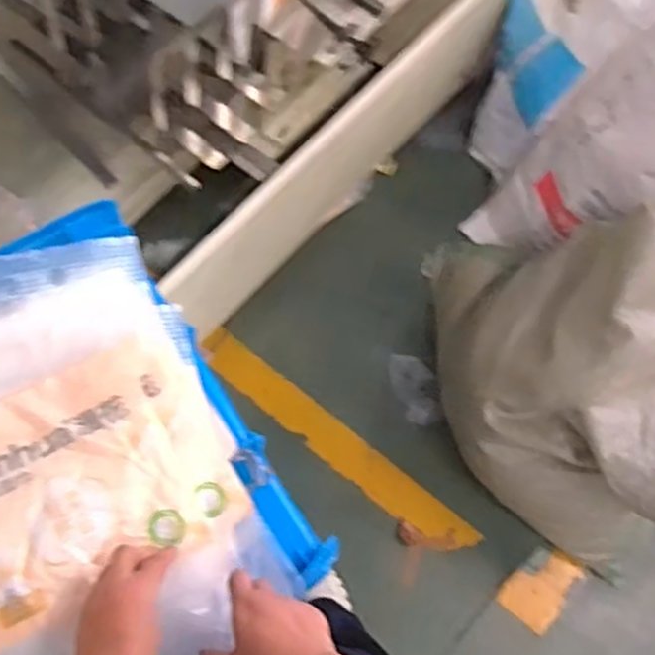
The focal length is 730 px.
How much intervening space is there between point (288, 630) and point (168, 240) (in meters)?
1.242

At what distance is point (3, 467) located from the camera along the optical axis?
65.4 centimetres

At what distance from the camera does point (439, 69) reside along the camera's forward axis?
167.3 centimetres

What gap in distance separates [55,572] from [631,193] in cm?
130.2

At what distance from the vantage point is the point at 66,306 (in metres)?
0.732

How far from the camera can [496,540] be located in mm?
1509

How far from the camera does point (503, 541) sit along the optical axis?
1.512m

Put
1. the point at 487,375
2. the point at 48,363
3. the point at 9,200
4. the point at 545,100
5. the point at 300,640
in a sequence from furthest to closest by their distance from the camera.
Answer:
1. the point at 545,100
2. the point at 487,375
3. the point at 9,200
4. the point at 48,363
5. the point at 300,640

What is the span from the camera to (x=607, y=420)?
4.285 feet

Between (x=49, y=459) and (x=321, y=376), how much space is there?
983 mm

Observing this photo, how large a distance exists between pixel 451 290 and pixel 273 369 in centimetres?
42.6

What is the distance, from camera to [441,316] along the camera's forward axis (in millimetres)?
1692

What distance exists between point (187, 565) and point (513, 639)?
3.255 ft

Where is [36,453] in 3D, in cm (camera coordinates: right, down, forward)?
(-28.0, 11.9, 66.6)

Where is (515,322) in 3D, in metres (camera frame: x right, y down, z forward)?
(0.334, 0.001, 1.426)

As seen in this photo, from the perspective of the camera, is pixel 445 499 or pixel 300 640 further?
pixel 445 499

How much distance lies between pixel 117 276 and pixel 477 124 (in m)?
1.298

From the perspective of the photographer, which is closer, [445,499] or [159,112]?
[159,112]

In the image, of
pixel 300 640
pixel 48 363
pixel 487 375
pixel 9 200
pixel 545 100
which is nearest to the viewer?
pixel 300 640

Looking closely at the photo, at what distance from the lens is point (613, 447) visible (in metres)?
1.295

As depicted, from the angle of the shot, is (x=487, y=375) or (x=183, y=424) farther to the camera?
(x=487, y=375)

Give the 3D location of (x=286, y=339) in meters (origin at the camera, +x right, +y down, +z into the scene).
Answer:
(-0.093, 0.031, 1.609)

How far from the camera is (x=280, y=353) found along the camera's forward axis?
5.273 ft
